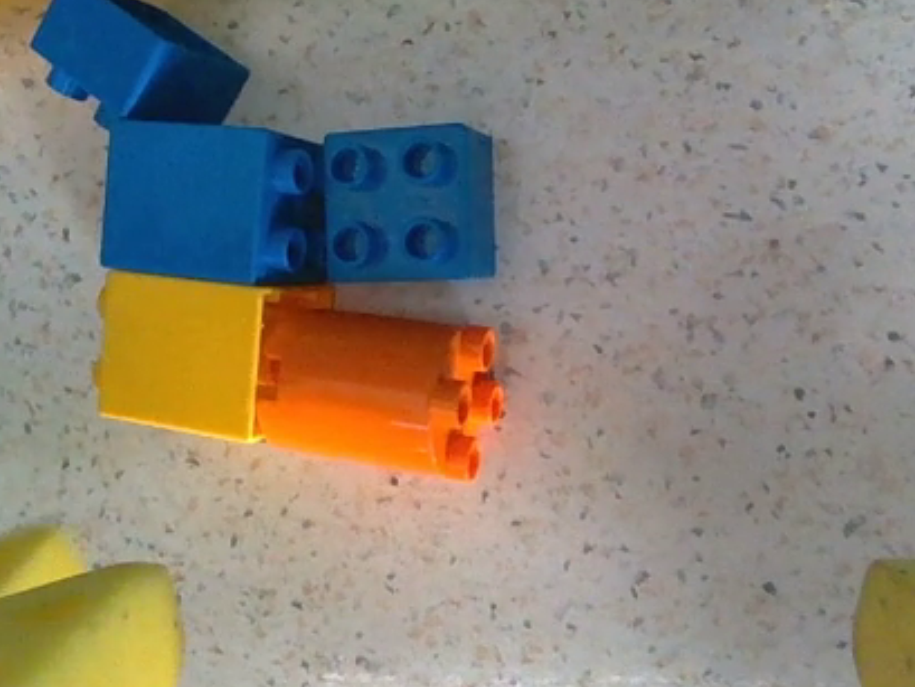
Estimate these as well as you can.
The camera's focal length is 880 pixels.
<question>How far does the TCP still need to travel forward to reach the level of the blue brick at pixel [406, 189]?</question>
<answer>About 10.2 cm</answer>
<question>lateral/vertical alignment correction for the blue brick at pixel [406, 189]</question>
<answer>Left 2.2 cm; up 1.0 cm</answer>
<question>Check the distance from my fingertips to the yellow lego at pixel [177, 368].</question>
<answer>About 11.3 cm</answer>
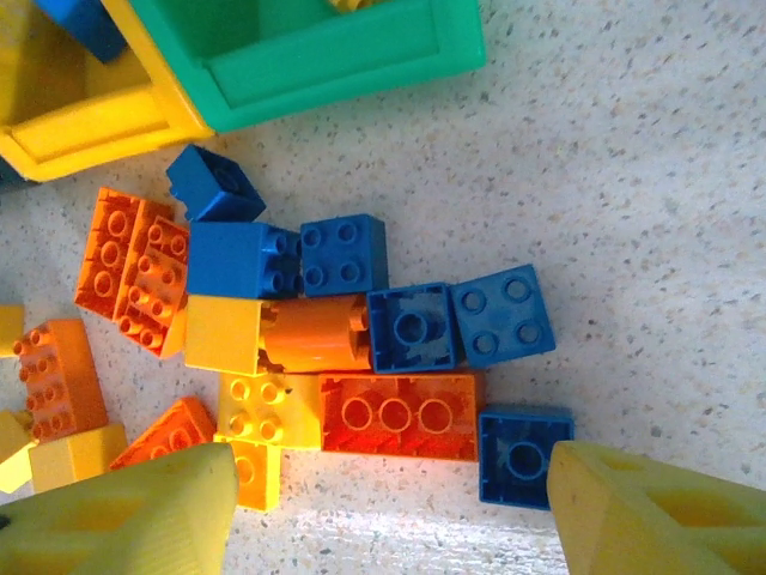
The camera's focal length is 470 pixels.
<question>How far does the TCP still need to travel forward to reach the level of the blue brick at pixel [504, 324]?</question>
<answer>About 7.8 cm</answer>
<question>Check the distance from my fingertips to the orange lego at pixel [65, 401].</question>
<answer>About 23.4 cm</answer>
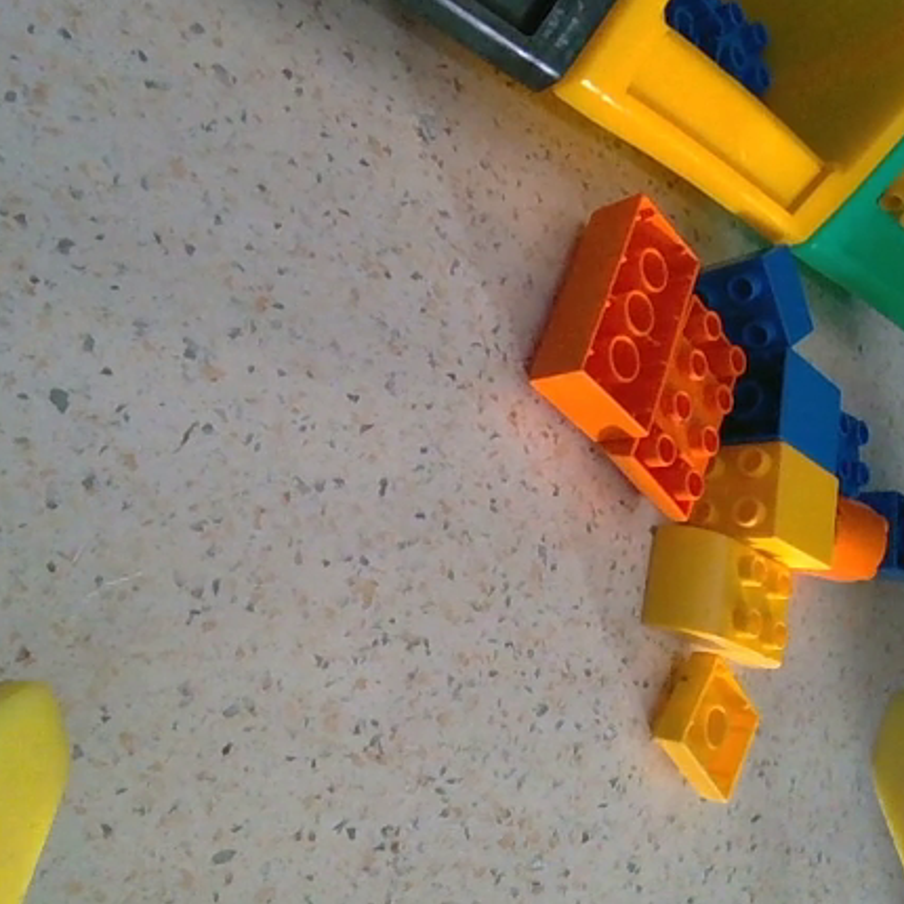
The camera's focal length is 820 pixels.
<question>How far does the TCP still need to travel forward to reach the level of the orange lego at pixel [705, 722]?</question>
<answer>About 11.2 cm</answer>
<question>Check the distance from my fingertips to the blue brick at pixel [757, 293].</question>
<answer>About 20.8 cm</answer>
